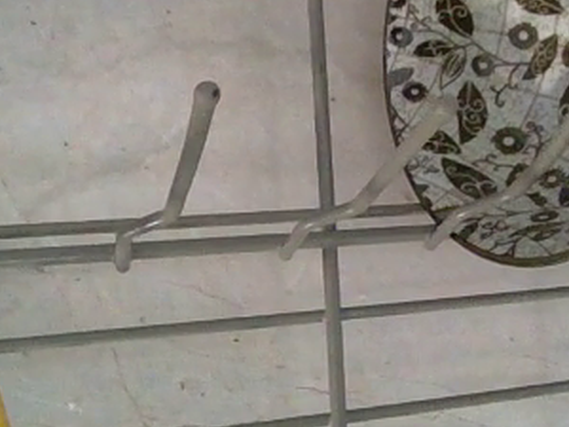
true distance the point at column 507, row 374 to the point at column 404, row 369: 39 mm
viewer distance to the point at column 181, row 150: 240 mm
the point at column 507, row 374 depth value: 263 mm
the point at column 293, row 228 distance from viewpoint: 247 mm
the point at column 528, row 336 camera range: 266 mm
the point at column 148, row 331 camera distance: 236 mm
